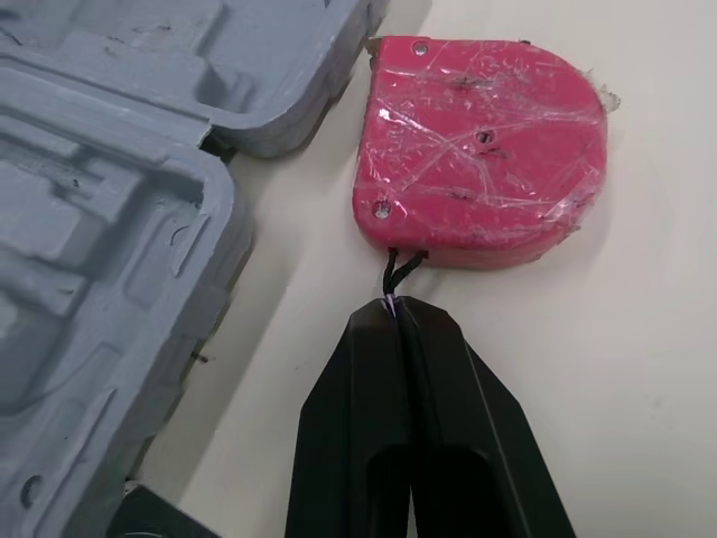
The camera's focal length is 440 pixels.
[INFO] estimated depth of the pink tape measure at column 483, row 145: 0.097 m
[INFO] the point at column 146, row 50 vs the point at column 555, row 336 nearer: The point at column 555, row 336
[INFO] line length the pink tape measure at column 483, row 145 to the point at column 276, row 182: 0.054 m
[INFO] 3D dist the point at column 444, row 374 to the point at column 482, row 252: 0.037 m
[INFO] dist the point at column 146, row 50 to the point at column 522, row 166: 0.108 m
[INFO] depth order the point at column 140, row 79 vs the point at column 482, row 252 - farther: The point at column 140, row 79
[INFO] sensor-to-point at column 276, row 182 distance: 0.117 m
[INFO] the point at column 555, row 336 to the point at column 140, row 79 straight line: 0.124 m
